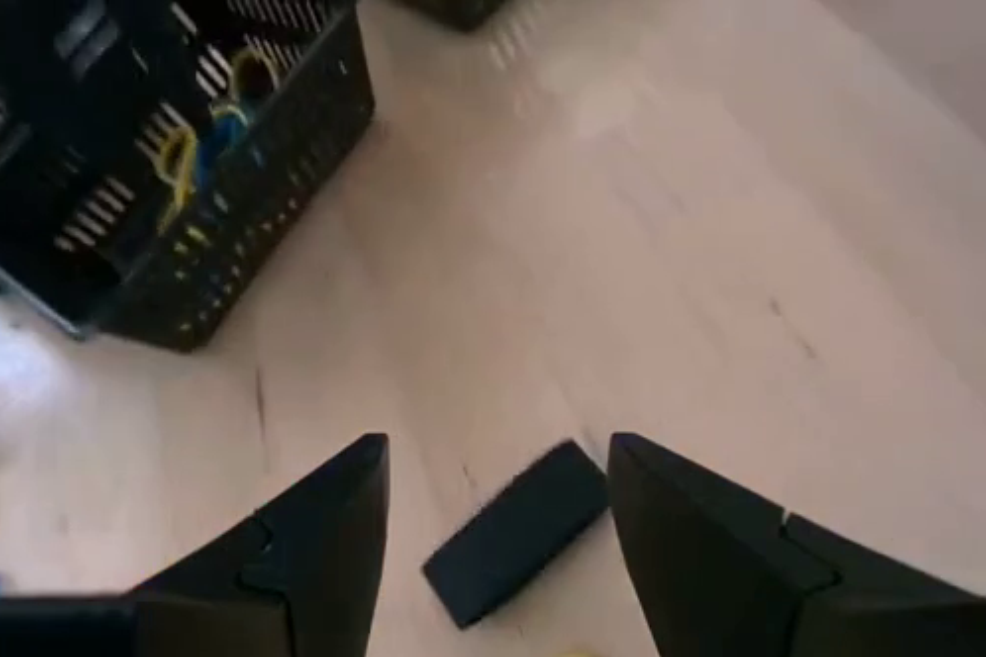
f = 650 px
Input: how far from the small black binder clip are the gripper tips right now
a: 40 millimetres
b: 63 millimetres
c: 101 millimetres
d: 25 millimetres
Output: b
